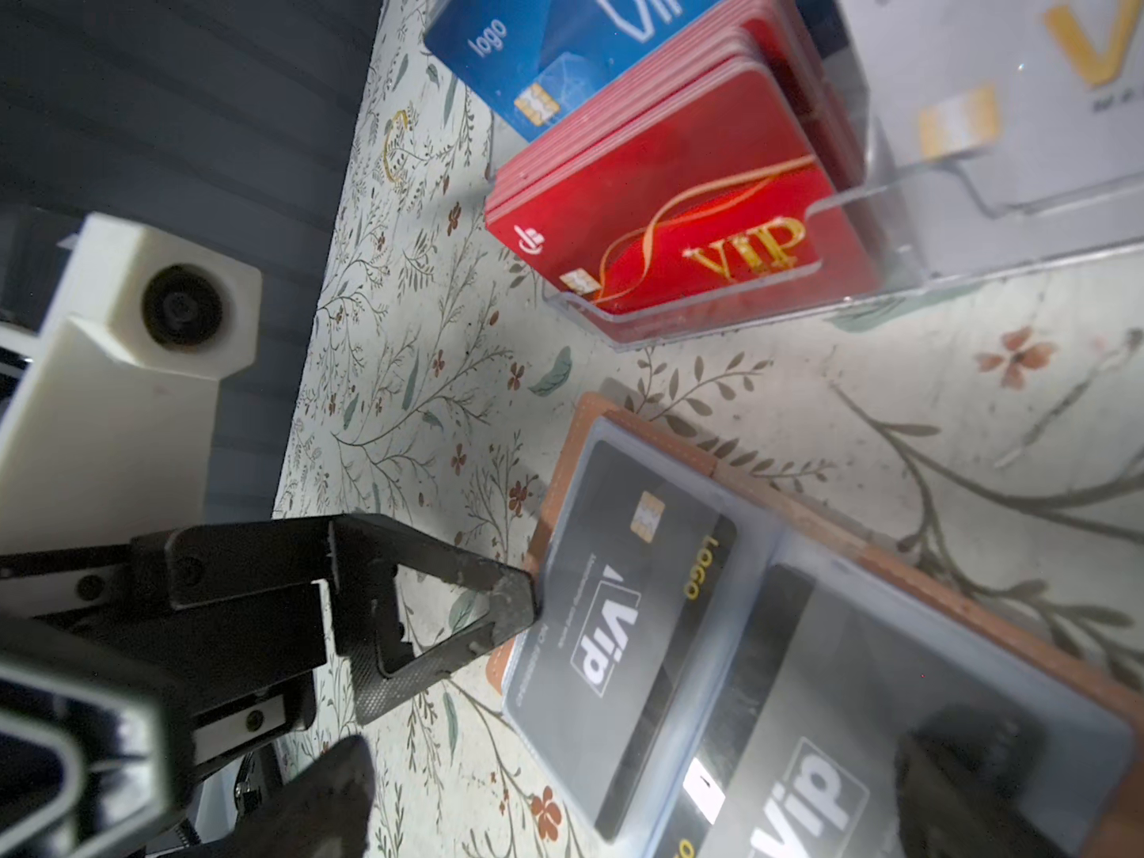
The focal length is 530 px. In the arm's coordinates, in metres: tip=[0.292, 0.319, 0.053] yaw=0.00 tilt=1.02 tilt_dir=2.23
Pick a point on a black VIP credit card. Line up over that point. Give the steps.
Black VIP credit card: pixel (642, 552)
Spot straight below the gripper: (735, 738)
Error right in the image ≈ -0.024 m
Error up in the image ≈ 0.040 m
Image right, in the arm's axes = (cos(yaw), sin(yaw)) = (cos(0.00), sin(0.00)) = (1.000, 0.000)
Image up, in the arm's axes = (-sin(yaw), cos(yaw)) = (0.000, 1.000)
Move = error right × image right + error up × image up = -0.024 × (1.000, 0.000) + 0.040 × (0.000, 1.000) = (-0.024, 0.040) m
Goal = tip + move = (0.292, 0.319) + (-0.024, 0.040) = (0.268, 0.359) m
Length of the move = √((-0.024)² + 0.040²) = 0.047 m
Already lined up (within 0.02 m)? 0.047 ≥ 0.02, so no
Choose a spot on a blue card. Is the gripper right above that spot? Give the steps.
Blue card: pixel (536, 54)
Spot straight below the gripper: (735, 738)
Error right in the image ≈ -0.009 m
Error up in the image ≈ 0.143 m
Image right, in the arm's axes = (cos(yaw), sin(yaw)) = (cos(0.00), sin(0.00)) = (1.000, 0.000)
Image up, in the arm's axes = (-sin(yaw), cos(yaw)) = (0.000, 1.000)
Move = error right × image right + error up × image up = -0.009 × (1.000, 0.000) + 0.143 × (0.000, 1.000) = (-0.009, 0.143) m
Goal = tip + move = (0.292, 0.319) + (-0.009, 0.143) = (0.283, 0.462) m
Length of the move = √((-0.009)² + 0.143²) = 0.143 m
Lined up (within 0.02 m)? 0.143 ≥ 0.02, so no
